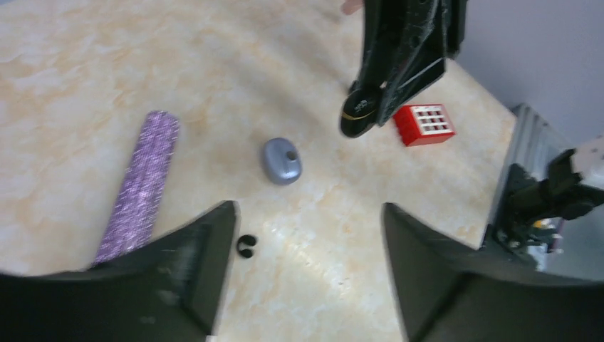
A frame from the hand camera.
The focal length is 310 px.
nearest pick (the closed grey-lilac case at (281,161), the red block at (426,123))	the closed grey-lilac case
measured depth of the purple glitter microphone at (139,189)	30.3cm
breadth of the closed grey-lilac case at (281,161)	4.9cm
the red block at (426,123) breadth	7.0cm
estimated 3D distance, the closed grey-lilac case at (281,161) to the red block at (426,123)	27.6cm
